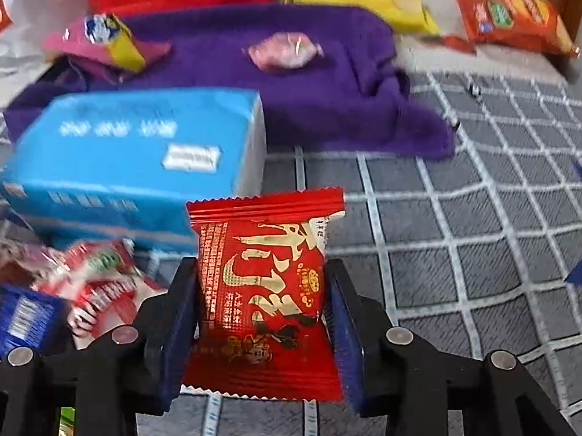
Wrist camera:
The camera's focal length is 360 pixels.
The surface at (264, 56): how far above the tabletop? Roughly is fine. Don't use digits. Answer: Two centimetres
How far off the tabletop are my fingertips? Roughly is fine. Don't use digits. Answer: Five centimetres
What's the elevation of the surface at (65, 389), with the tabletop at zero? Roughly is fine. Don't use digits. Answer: Nine centimetres
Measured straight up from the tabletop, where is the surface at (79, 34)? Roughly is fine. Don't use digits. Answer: Six centimetres
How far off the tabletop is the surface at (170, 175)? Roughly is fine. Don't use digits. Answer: Five centimetres
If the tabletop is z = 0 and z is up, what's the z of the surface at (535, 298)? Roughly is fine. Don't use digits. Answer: Zero centimetres
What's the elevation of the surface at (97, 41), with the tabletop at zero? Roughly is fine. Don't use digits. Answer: Five centimetres
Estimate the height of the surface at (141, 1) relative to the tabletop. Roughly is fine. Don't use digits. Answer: Five centimetres
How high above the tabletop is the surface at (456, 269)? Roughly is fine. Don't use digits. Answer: Zero centimetres
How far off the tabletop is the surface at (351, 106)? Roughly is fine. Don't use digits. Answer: Four centimetres
